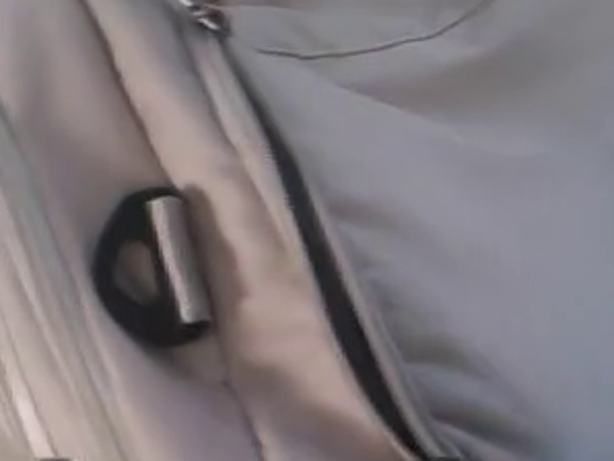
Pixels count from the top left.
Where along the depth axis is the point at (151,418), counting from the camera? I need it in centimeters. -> The point at (151,418) sits about 27.0 centimeters away.
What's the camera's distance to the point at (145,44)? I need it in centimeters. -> 29.7 centimeters or so.
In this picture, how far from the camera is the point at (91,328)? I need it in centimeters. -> The camera is 27.5 centimeters from the point at (91,328).
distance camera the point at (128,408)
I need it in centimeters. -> It's about 27.1 centimeters away.
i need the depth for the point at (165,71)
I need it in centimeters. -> 29.6 centimeters, roughly.
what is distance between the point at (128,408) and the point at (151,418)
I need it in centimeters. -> Approximately 0.7 centimeters.
